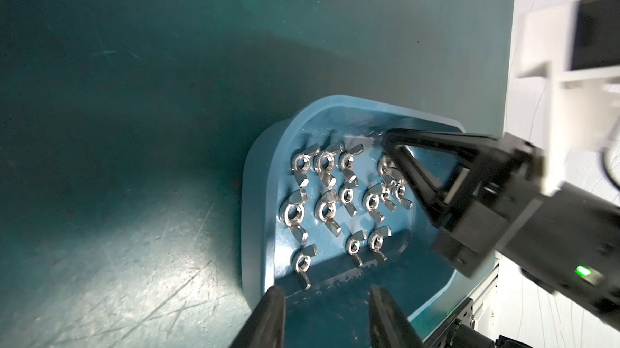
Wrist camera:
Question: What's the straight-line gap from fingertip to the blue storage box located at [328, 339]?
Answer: 97 mm

